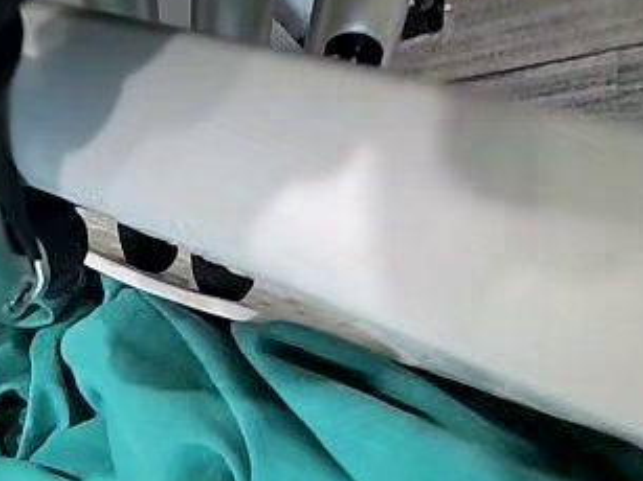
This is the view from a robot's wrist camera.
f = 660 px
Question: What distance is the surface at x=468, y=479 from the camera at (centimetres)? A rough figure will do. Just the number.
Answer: 12

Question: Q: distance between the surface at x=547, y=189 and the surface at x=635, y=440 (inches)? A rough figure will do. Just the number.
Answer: 1

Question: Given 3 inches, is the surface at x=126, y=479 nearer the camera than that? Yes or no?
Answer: No

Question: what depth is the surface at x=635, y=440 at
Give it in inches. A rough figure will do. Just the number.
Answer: 3

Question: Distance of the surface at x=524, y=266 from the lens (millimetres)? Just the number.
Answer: 77

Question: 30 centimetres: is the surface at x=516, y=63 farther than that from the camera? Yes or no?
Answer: Yes

